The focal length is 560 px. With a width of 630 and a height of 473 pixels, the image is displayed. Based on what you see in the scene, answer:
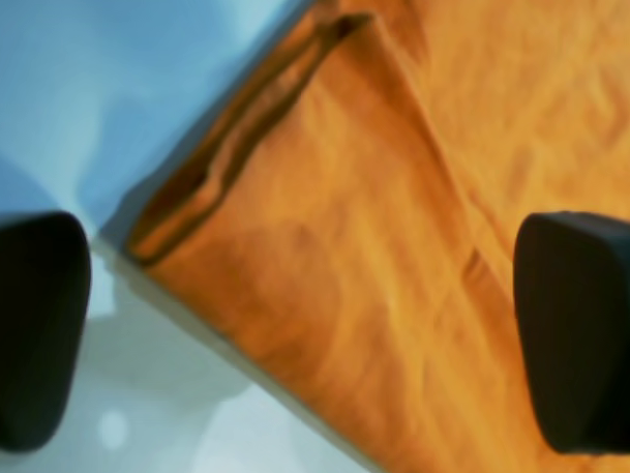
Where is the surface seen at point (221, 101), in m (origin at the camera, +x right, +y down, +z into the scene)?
(-0.024, -0.034, 0.148)

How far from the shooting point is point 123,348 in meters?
0.13

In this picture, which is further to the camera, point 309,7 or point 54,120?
point 309,7

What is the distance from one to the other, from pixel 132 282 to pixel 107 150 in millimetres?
30

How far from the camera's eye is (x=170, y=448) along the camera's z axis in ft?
0.43

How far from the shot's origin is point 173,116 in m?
0.14

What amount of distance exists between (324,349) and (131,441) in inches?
2.21

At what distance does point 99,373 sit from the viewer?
12.3 centimetres

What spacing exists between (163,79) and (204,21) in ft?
0.07

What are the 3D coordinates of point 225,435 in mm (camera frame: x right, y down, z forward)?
(-23, 51, 141)

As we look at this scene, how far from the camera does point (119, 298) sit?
0.13 metres

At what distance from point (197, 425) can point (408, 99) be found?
116 millimetres

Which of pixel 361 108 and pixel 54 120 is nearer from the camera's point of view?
pixel 54 120

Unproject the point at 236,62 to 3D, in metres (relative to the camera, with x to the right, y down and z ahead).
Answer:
(-0.021, -0.045, 0.151)

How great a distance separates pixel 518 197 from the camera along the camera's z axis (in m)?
0.23

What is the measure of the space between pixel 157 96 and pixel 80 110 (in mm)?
19

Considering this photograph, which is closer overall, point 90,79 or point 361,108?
point 90,79

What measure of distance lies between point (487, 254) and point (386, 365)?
0.07m

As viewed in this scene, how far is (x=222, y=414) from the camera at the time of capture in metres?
0.14

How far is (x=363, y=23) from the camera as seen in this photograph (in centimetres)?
17.4

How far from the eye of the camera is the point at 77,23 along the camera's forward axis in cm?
12.6
